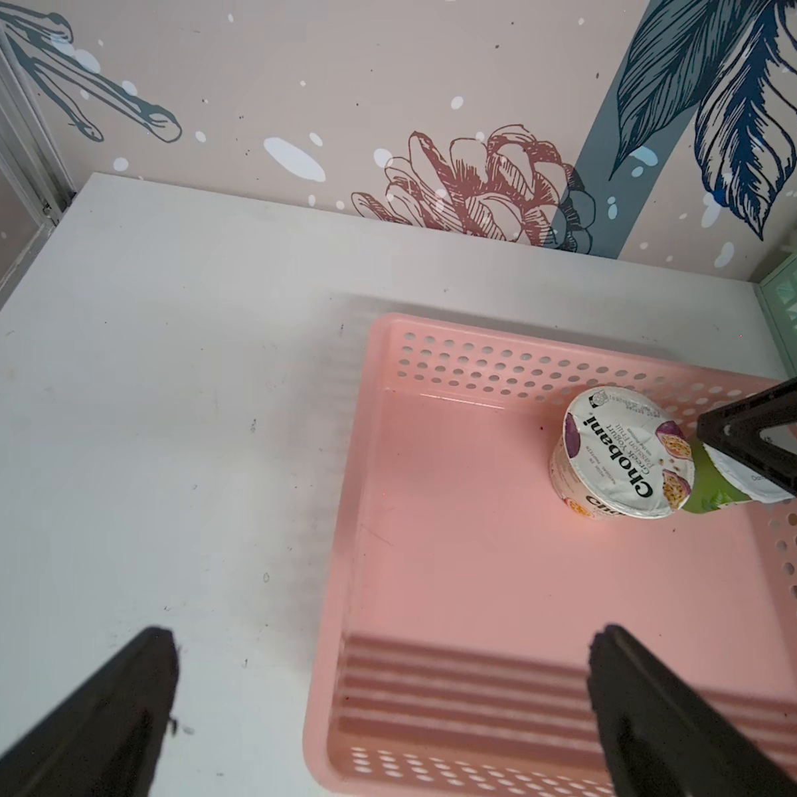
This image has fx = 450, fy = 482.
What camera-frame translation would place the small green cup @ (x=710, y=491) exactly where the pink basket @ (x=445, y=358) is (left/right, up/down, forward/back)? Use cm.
18.3 to the left, 9.0 up, 3.1 forward
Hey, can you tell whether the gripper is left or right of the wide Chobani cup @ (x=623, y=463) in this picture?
left
